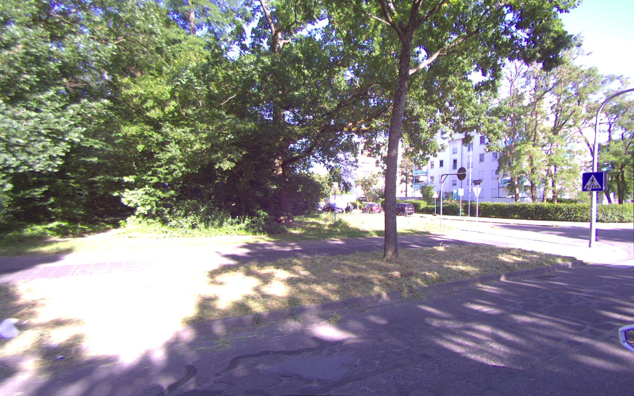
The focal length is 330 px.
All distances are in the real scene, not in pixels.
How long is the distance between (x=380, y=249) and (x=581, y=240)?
10.7m

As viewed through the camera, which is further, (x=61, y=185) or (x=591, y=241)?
(x=61, y=185)

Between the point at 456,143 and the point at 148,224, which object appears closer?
the point at 148,224

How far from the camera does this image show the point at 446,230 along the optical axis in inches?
633

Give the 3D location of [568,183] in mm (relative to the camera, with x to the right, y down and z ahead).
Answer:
(26590, -1750, 34691)

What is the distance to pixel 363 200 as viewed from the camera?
71.7 meters

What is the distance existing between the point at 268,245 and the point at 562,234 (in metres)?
15.3

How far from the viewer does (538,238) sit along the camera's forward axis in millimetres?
14252

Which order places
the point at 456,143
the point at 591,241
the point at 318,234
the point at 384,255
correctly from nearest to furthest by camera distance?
the point at 384,255 → the point at 318,234 → the point at 591,241 → the point at 456,143

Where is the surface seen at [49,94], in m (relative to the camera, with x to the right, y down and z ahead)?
(-8.13, -3.07, 9.79)

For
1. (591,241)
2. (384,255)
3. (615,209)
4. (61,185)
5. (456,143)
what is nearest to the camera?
(384,255)

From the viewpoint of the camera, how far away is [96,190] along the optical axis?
656 inches

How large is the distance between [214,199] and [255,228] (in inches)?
94.6

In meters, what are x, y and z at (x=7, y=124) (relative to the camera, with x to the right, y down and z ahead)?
(-8.21, -1.91, 8.57)

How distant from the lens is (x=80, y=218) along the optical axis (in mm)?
17237

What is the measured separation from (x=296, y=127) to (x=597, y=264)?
9255 mm

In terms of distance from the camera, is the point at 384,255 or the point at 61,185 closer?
the point at 384,255

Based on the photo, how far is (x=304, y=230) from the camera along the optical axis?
13.7m

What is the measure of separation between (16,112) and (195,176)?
920 cm

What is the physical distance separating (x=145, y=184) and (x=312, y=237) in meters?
8.71

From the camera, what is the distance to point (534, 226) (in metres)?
21.6

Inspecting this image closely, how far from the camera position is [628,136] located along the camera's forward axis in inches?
1425

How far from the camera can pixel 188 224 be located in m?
13.3
